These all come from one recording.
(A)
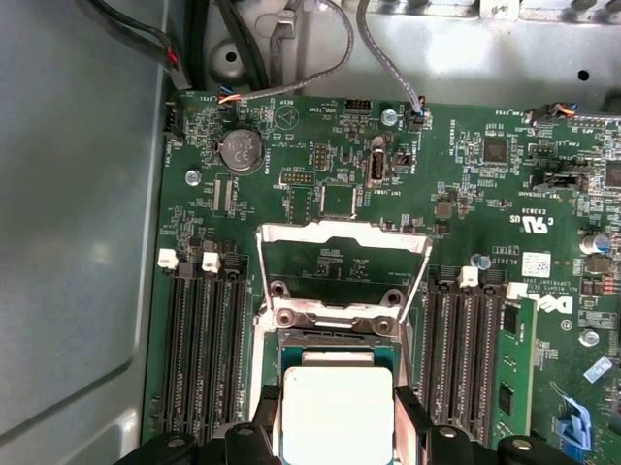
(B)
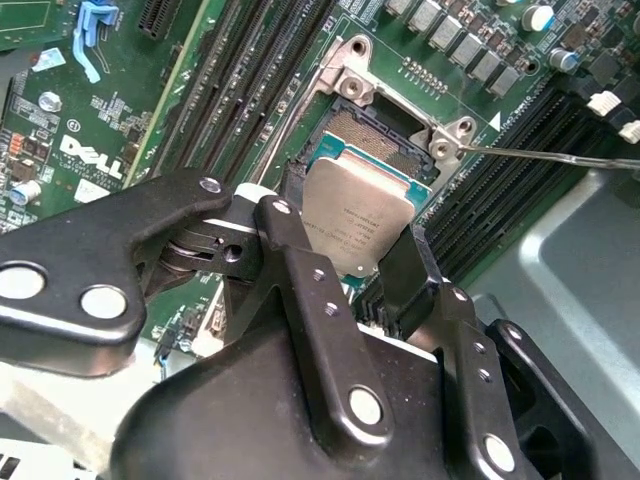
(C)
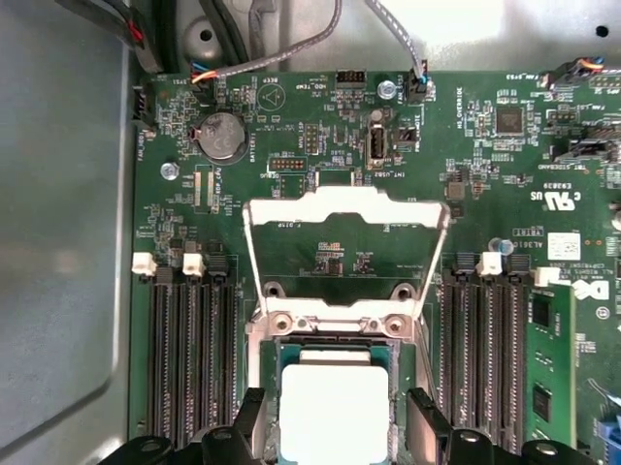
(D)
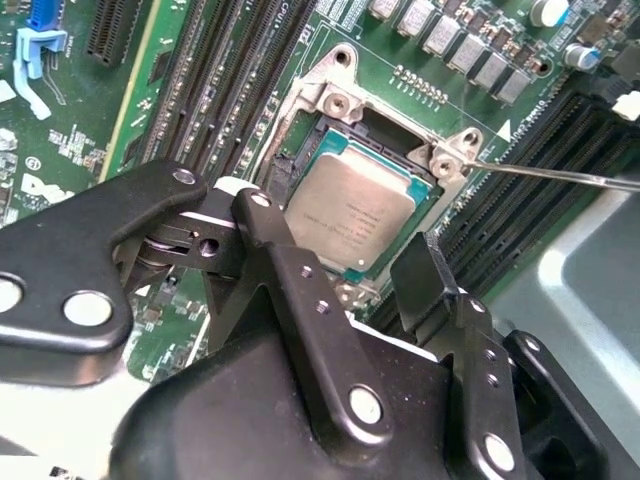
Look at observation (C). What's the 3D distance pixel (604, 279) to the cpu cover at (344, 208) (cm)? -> 11.3
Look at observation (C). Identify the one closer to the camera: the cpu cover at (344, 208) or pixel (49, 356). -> pixel (49, 356)
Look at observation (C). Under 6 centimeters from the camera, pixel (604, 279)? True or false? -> false
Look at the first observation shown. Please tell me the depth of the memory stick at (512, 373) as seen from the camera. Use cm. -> 16.1
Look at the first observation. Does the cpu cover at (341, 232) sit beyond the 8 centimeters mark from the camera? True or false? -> true
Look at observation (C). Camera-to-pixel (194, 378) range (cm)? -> 16.4
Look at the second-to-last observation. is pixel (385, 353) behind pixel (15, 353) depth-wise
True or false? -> true
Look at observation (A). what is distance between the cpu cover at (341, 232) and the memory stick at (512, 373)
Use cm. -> 10.1
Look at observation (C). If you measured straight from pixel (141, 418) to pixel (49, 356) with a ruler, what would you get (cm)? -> 5.9
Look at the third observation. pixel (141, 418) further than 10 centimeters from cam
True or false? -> true
